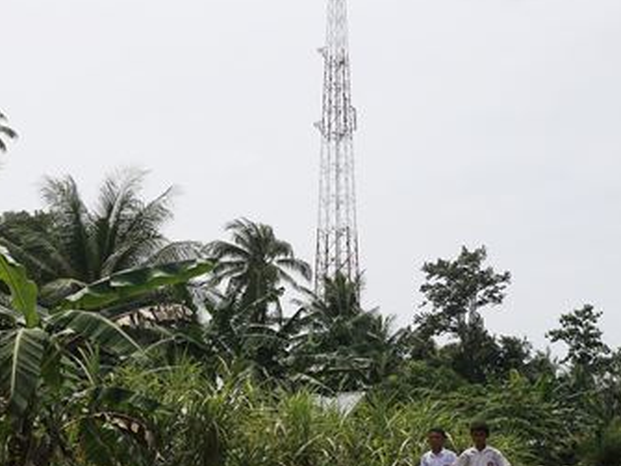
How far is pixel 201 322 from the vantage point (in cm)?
3075

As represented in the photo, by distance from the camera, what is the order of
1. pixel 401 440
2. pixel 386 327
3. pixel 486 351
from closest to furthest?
1. pixel 401 440
2. pixel 386 327
3. pixel 486 351

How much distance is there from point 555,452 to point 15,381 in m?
22.6

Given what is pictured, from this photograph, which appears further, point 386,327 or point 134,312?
point 386,327

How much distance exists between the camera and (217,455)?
50.6 ft

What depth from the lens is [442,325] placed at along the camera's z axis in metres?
55.8

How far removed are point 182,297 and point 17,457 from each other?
15.8 m

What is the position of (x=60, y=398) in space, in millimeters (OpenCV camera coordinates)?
(-3040, 2010, 12930)

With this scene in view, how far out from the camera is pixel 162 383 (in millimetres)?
15622

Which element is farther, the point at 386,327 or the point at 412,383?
the point at 386,327

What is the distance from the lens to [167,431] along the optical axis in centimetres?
1496

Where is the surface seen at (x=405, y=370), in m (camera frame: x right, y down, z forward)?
(3.34, 4.85, 37.02)

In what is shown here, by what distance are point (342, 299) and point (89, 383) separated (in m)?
31.8

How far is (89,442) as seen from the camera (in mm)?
13382

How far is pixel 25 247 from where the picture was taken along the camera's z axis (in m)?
30.7

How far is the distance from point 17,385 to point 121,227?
2072 centimetres

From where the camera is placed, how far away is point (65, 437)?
521 inches

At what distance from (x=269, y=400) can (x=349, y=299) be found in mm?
28097

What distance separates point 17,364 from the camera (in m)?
11.8

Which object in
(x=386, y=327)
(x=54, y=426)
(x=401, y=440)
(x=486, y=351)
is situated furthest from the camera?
(x=486, y=351)

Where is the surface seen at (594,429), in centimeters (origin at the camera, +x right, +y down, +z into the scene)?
(943, 654, 3452)

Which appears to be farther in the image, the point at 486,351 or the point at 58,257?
the point at 486,351

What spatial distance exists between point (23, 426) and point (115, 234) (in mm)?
19343
